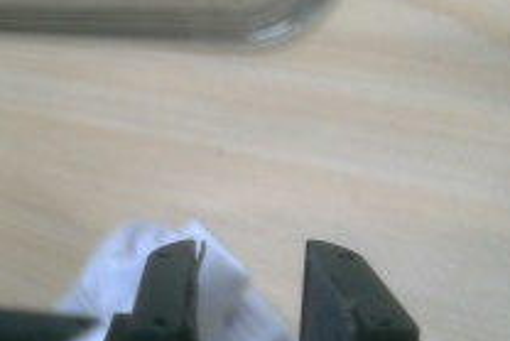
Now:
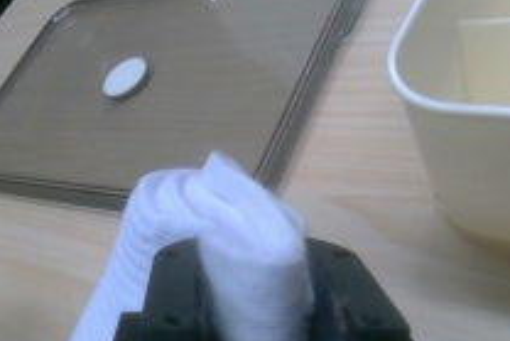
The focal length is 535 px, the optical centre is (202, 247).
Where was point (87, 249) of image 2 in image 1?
[86, 88]
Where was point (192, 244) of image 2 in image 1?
moved
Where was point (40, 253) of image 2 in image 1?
[27, 100]
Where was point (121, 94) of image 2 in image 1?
out of view
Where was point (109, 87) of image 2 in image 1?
out of view
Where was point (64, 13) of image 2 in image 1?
out of view
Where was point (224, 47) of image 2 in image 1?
out of view
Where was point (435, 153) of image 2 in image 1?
out of view
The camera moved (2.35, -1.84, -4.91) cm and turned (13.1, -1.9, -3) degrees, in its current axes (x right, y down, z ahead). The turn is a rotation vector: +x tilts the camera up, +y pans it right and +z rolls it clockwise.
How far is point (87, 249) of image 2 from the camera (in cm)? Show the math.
Same point in image 1: (86, 88)
Lens distortion: small
Without the rotation = (86, 88) rotated by (-13.1, 1.9, 3) degrees = (114, 210)
Disparity in y = 210 − 249 = -39 px
Pixels from centre = 210 − 247 = -37 px
Depth = (focal length × move down − pixels from centre × move ahead) ÷ disparity = (535 × (-1.84) − (-37) × (-4.91)) ÷ (-39) = (-984.4 − 181.67) ÷ (-39) = -1166.07 ÷ (-39) = 29.9 cm
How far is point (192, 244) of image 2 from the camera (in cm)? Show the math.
Same point in image 1: it moved, so can't triangulate
Depth ≈ 9.8 cm
